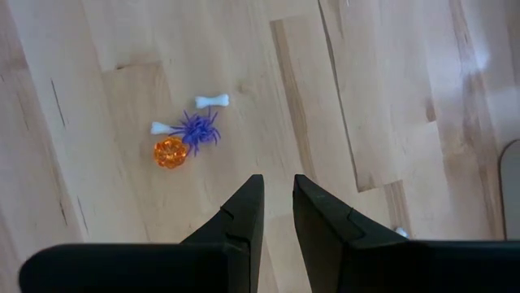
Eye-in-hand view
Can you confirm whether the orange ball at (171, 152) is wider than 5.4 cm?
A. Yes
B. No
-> B.
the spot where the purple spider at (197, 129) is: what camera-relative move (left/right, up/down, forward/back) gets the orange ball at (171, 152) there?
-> right 1.8 cm; up 1.7 cm; forward 0.5 cm
